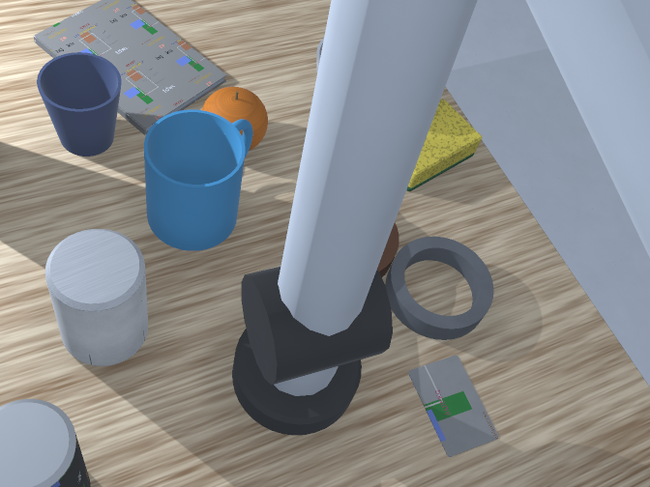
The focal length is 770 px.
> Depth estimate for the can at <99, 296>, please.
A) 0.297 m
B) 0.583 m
B
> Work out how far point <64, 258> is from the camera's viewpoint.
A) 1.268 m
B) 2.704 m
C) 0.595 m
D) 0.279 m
C
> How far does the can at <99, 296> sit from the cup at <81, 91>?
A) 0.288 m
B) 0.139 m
A
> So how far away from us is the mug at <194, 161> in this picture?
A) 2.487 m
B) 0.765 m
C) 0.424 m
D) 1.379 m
B
